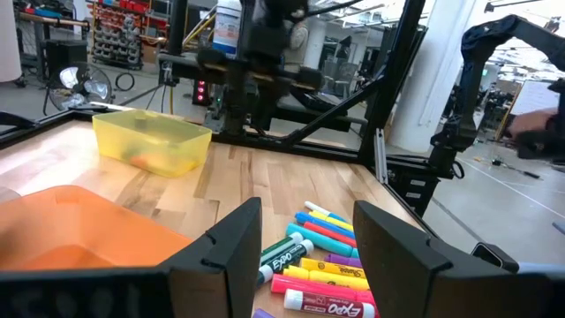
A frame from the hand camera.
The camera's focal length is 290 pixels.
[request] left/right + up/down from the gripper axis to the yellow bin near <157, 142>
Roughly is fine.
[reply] 221 mm left and 75 mm down
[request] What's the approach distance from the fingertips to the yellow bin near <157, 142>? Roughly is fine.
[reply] ~354 mm
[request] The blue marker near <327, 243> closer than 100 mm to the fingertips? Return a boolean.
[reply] false
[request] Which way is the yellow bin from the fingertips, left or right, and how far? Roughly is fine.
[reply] 221 mm left
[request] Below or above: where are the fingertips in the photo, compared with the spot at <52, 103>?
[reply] below
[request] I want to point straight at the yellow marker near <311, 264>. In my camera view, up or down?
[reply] down
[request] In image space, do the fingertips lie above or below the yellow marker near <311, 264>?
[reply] above
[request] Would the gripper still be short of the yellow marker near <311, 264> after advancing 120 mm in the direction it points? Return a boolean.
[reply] true
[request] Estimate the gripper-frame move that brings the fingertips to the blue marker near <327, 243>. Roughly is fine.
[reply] 46 mm right, 182 mm down and 231 mm forward
